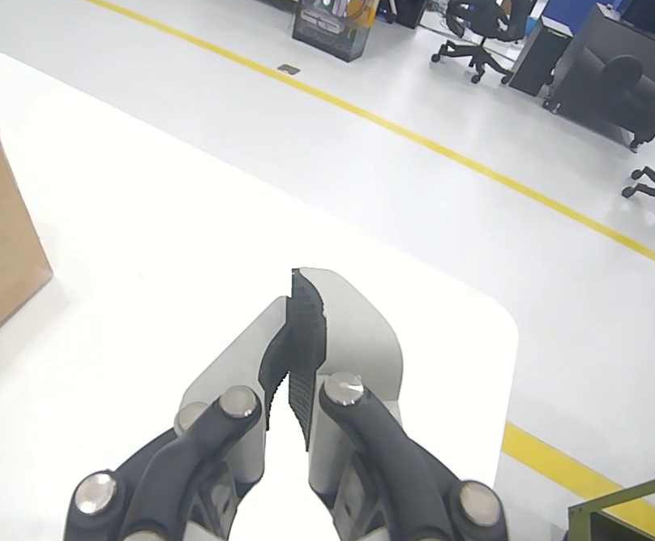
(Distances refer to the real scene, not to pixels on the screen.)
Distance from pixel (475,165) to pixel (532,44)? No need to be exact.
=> 1.7 meters
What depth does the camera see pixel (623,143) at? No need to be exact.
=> 3.2 meters
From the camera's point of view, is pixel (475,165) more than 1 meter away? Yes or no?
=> yes
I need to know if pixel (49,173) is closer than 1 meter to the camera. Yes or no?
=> yes
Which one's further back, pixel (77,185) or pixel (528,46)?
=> pixel (528,46)
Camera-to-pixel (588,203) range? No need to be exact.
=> 2.3 meters
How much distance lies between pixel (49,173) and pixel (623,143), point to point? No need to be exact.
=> 3.9 meters
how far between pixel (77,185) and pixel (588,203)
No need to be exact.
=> 2.6 meters
